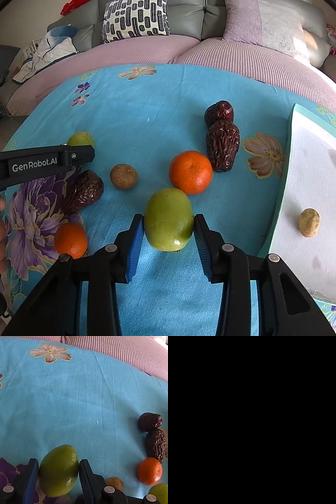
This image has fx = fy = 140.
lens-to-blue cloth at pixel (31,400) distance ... 194 mm
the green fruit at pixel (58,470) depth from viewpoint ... 108 mm
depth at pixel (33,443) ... 162 mm
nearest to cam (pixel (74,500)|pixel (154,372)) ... pixel (74,500)
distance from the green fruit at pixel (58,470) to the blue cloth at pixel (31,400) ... 124 mm
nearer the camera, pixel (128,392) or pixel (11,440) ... pixel (11,440)
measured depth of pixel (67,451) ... 117 mm
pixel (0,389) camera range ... 186 mm
